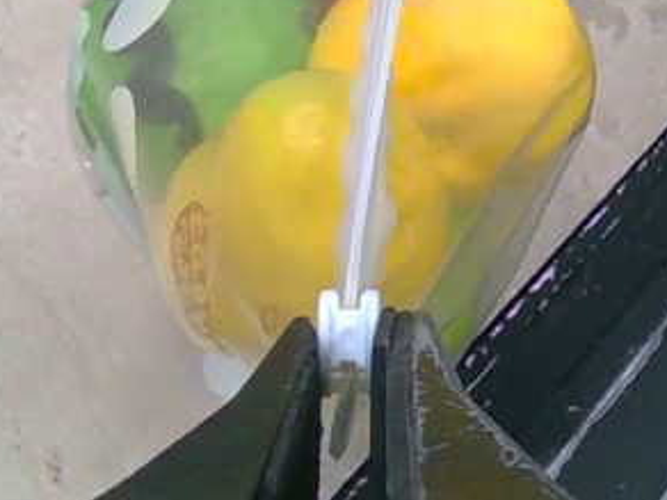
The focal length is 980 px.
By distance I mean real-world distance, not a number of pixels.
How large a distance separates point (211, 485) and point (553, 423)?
1.309ft

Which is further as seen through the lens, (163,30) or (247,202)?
(163,30)

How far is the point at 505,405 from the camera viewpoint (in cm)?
46.3

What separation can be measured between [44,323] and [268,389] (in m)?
0.35

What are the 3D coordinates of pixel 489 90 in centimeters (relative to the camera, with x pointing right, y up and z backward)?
(3.5, 3.6, -21.6)

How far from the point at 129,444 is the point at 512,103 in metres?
0.28

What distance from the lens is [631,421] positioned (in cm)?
46.6

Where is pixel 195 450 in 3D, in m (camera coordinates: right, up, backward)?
(-0.012, -0.018, -0.093)

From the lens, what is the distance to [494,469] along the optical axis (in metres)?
0.09

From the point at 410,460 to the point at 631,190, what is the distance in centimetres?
44.6

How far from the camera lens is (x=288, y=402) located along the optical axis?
0.10 m

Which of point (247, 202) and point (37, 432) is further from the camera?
point (37, 432)

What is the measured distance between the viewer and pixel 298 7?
0.682 ft

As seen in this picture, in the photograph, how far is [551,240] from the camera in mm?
494

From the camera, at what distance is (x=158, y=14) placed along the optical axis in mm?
236

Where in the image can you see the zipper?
(380, 39)

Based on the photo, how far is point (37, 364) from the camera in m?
0.44
